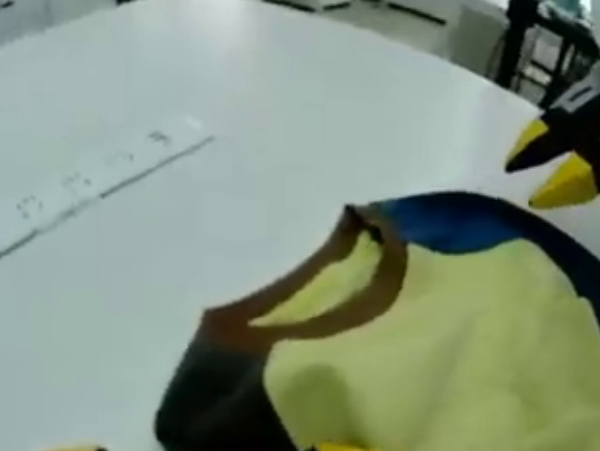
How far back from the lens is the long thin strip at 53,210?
about 26.1 centimeters
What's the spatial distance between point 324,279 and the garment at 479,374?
about 10.2 centimeters
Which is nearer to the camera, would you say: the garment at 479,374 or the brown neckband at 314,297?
the garment
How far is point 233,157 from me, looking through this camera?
about 32.6 centimeters
